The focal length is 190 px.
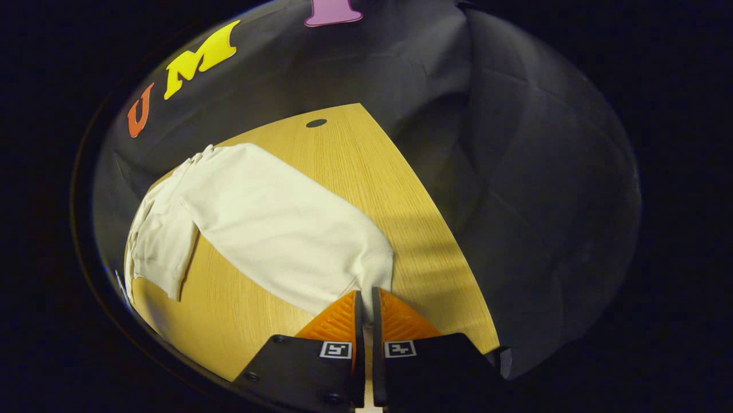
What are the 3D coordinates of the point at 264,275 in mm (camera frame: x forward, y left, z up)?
(156, 105, -73)

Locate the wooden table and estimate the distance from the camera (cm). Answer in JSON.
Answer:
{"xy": [401, 189], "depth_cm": 21.2}

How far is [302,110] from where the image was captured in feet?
1.56

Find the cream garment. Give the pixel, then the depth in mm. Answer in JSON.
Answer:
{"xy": [269, 223], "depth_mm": 197}

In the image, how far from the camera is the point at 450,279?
14.4cm

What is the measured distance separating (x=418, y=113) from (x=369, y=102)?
0.523 feet

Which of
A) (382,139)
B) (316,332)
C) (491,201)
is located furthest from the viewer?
(491,201)

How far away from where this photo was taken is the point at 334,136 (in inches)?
12.71

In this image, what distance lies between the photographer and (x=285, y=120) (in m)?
0.46

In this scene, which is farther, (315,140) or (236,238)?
(315,140)

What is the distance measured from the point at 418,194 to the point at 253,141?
437 millimetres

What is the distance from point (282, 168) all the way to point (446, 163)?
57.7cm

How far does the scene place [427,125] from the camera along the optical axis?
1.700ft

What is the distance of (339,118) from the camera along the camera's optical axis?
1.295 ft

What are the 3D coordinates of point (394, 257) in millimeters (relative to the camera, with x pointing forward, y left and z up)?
(163, -25, -48)

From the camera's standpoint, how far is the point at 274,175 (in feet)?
0.84

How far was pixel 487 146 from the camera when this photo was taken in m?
0.40

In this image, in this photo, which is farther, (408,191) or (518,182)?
(518,182)

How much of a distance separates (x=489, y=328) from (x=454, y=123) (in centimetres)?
62.4
